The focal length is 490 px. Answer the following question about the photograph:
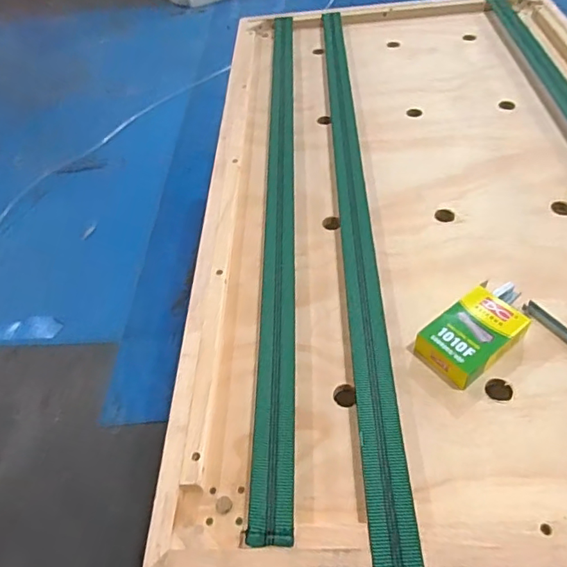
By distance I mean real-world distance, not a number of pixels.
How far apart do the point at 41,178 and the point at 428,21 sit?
1.153 metres

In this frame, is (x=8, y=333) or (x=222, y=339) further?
(x=8, y=333)

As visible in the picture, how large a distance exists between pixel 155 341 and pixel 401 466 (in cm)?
68.1

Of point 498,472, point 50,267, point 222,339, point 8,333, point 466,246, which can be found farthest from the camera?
point 50,267

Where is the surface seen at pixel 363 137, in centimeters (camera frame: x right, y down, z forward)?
(14.4, -26.3, 88.3)

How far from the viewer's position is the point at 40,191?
144.7cm

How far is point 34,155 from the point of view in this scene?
1.612 meters

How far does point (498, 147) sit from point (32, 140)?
57.86 inches

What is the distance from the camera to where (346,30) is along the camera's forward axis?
1.153 meters

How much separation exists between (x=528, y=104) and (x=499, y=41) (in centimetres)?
25.3

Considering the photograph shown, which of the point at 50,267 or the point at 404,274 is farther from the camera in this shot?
the point at 50,267

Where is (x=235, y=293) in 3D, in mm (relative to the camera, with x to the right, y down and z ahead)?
(-66, 14, 676)

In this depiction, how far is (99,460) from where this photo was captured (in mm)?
905

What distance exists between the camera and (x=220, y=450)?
0.528 meters

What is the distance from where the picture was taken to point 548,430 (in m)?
0.514

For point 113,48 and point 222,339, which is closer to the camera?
point 222,339

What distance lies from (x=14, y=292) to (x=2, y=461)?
586 millimetres

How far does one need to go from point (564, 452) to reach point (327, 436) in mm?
241

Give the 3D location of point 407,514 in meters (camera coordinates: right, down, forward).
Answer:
(0.115, 0.213, 0.453)

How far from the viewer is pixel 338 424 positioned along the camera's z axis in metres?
0.537

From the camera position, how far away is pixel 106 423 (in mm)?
950

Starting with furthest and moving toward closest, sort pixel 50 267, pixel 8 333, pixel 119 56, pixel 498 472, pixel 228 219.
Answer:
pixel 119 56
pixel 50 267
pixel 8 333
pixel 228 219
pixel 498 472

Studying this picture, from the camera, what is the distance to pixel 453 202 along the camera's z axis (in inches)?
29.59
